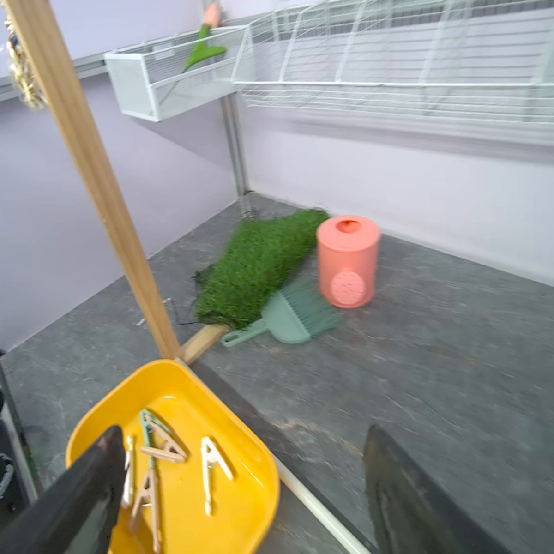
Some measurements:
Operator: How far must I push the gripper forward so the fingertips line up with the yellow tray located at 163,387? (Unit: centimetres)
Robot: ~27.5 cm
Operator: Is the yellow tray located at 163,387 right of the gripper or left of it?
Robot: Left
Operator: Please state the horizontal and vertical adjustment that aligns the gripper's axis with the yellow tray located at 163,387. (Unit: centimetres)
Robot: Left: 11.9 cm, then down: 26.4 cm
